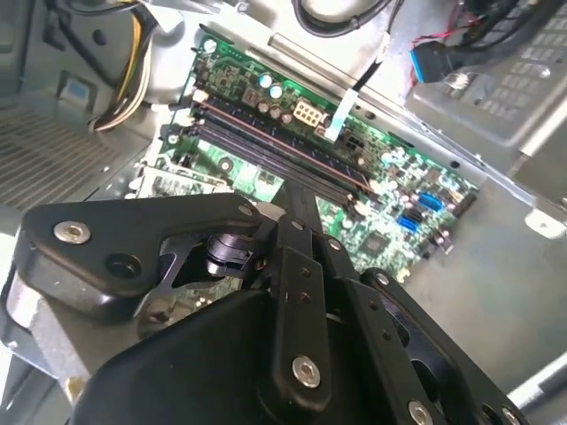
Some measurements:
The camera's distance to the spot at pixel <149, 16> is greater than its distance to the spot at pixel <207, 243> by 4.7 inches.
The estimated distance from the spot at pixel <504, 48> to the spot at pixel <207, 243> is 6.6 inches.
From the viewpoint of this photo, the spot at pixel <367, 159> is 10.7 inches away.
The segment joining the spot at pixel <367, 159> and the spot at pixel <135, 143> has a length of 6.9 inches.
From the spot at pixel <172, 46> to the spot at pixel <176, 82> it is 1.0 inches.
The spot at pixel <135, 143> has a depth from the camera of 10.1 inches.
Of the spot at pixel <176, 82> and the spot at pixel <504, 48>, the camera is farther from the spot at pixel <176, 82>.
